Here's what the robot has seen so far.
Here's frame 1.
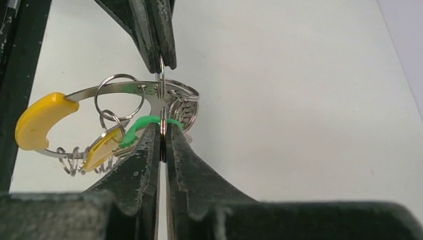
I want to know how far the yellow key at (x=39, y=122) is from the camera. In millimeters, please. 154
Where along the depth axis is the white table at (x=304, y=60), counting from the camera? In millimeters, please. 625
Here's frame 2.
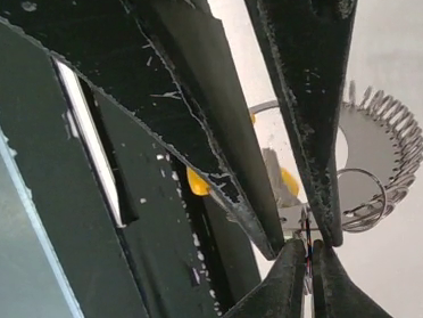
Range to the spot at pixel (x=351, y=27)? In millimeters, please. 85
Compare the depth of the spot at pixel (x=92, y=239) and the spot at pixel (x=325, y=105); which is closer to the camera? spot at pixel (x=325, y=105)
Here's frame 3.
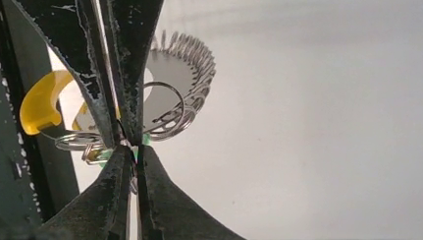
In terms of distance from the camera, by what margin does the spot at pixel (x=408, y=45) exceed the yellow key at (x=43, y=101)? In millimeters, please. 168
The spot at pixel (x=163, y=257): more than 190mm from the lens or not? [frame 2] yes
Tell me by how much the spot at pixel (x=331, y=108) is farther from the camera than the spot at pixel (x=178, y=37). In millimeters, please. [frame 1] 100
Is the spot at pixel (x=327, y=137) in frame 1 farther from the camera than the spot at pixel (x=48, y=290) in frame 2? yes
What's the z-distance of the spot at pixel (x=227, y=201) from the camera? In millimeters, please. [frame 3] 395
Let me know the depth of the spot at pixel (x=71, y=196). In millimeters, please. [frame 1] 34
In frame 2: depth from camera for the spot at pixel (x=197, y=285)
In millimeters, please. 393
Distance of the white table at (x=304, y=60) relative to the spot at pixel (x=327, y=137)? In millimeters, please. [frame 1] 144
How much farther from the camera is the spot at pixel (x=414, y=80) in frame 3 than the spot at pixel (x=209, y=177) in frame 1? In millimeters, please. 276
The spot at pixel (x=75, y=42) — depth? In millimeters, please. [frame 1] 422
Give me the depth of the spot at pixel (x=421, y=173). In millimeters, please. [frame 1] 647
